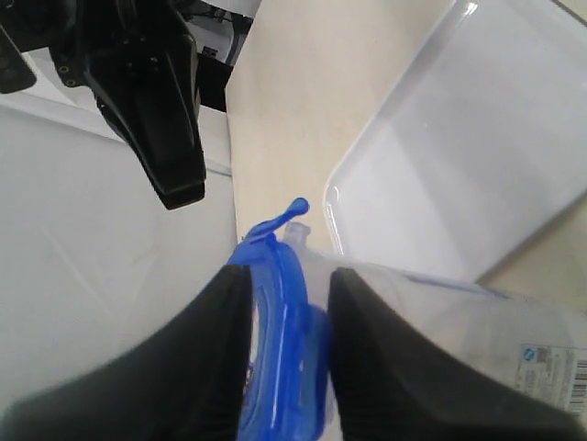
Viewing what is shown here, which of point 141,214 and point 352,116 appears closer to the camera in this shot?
point 352,116

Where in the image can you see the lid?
[286,349]

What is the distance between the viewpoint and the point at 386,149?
402 millimetres

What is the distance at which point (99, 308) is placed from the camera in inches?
22.43

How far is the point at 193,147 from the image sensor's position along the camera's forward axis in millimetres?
222

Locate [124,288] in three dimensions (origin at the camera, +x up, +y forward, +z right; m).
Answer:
(-0.118, 0.603, -0.222)

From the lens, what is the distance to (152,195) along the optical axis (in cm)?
72.9

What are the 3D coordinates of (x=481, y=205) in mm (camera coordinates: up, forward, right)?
(-4, 297, 124)

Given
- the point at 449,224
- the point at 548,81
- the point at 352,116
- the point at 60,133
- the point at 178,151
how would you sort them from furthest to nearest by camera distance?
the point at 60,133, the point at 352,116, the point at 449,224, the point at 548,81, the point at 178,151

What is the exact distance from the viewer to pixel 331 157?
49.5 cm

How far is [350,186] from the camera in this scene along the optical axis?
0.444 meters

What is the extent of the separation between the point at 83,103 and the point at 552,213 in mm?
713

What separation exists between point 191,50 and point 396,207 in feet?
0.714

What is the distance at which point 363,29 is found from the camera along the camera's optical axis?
0.483m

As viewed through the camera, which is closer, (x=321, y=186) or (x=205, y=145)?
(x=321, y=186)

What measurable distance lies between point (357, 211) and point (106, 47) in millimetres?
270

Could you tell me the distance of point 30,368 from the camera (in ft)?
1.617

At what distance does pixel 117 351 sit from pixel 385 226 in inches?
14.48
